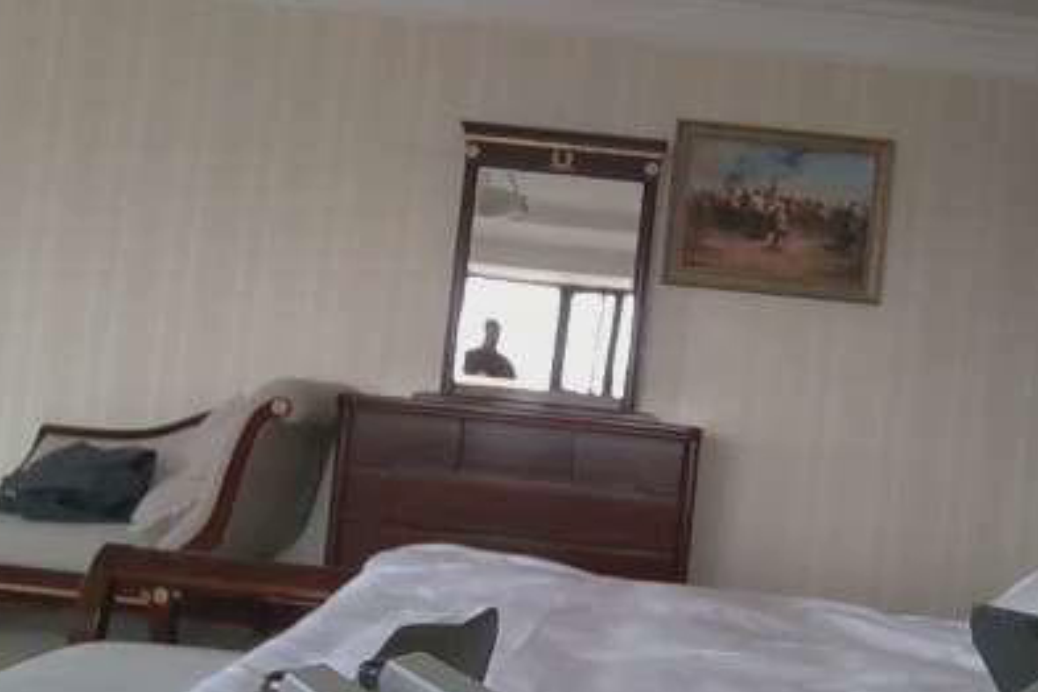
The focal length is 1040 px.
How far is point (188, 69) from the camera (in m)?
3.759
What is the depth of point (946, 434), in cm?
379.6
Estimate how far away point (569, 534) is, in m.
3.288
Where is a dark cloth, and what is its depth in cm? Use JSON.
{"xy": [80, 482], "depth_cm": 317.0}
